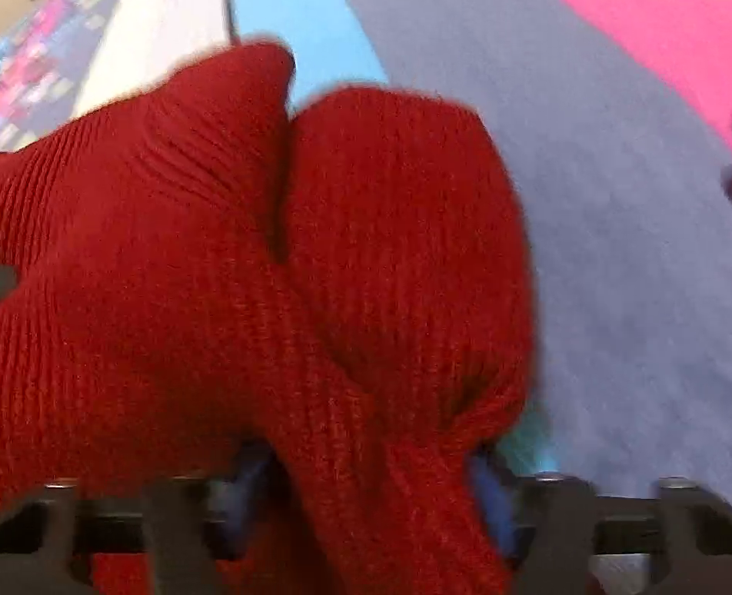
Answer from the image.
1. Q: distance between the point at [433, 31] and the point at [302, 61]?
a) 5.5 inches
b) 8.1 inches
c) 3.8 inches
c
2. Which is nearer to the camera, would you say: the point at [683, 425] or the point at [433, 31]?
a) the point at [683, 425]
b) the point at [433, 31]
a
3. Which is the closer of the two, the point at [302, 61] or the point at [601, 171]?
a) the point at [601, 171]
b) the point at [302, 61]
a
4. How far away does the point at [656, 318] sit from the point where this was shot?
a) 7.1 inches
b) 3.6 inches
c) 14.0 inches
a
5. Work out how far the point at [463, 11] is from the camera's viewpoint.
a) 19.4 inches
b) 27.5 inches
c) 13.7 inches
c
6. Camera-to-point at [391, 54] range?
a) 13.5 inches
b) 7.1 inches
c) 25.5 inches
a
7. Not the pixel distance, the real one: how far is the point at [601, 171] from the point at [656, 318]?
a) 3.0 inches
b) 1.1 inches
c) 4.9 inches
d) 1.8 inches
a
